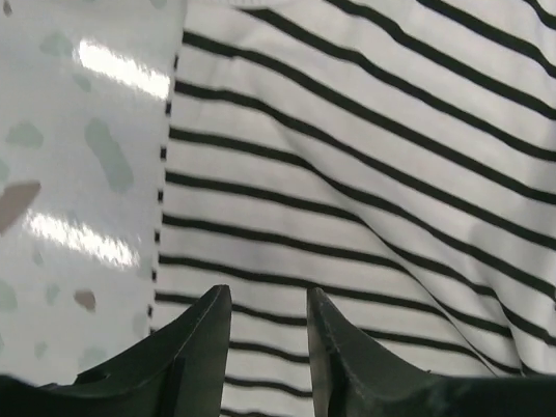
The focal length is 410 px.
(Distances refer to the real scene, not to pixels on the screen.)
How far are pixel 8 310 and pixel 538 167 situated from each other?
0.843 ft

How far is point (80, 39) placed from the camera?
0.164 metres

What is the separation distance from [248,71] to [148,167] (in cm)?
5.9

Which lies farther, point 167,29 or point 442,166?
point 442,166

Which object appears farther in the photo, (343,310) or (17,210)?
(343,310)

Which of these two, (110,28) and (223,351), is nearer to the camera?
(223,351)

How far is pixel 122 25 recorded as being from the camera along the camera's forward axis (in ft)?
0.540

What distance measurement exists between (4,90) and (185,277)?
105mm

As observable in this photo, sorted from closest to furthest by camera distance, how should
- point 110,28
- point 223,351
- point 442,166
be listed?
point 223,351 < point 110,28 < point 442,166

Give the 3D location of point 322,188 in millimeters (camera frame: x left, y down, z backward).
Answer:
(-20, -9, -185)

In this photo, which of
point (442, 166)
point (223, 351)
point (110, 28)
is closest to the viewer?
point (223, 351)

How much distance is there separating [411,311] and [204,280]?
104 mm

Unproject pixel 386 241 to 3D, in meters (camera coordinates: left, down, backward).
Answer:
(-0.052, 0.016, -0.192)

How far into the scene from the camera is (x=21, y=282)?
0.179 m

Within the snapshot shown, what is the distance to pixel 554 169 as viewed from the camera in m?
0.194

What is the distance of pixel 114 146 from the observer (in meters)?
0.172

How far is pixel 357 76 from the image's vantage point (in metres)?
0.177

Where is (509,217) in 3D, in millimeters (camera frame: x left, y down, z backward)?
(-115, 4, -197)

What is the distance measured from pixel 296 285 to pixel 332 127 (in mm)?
75

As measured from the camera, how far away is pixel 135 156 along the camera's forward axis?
174 mm

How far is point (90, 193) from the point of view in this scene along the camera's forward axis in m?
0.175

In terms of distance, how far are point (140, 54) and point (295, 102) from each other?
0.216 ft

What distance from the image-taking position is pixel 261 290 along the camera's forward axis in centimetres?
19.1
